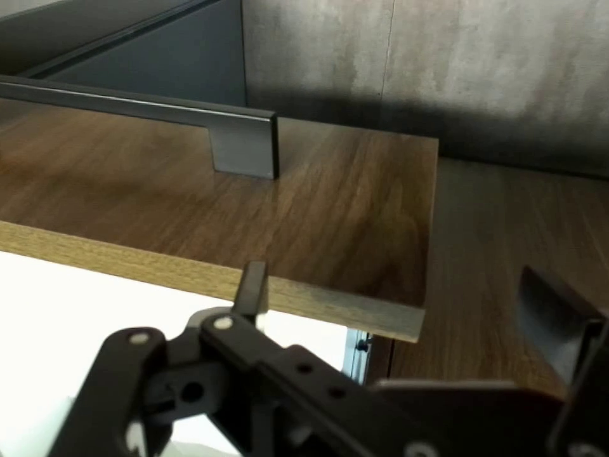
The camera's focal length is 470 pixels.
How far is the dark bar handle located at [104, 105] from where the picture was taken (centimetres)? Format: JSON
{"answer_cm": 23.0}
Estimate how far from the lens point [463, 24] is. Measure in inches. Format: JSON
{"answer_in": 32.5}
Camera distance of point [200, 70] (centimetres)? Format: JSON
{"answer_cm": 76.7}
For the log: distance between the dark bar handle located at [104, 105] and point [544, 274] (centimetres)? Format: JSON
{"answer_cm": 20.7}
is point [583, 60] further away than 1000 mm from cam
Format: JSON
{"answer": false}
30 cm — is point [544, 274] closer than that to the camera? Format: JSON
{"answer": true}
